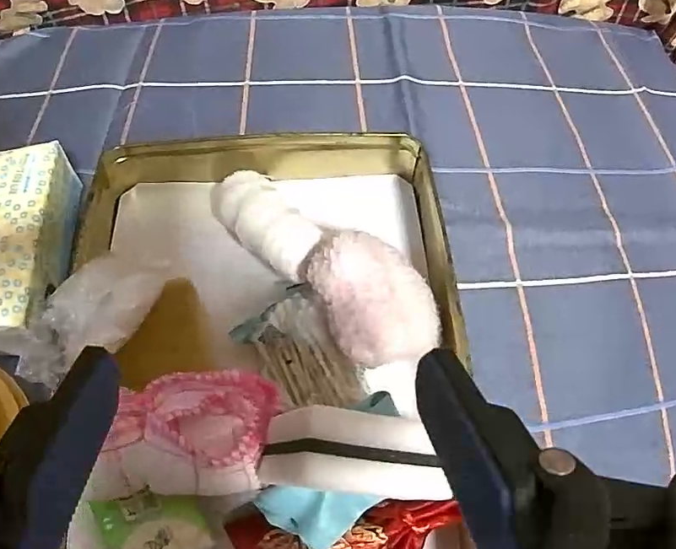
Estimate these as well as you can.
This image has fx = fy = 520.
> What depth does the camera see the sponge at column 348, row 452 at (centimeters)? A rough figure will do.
18
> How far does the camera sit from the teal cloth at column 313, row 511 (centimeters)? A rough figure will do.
20
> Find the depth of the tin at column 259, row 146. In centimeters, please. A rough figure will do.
31
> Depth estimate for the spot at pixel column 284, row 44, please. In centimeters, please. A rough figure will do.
42
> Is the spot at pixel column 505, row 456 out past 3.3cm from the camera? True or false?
true
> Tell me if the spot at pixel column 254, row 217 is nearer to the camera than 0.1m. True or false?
false
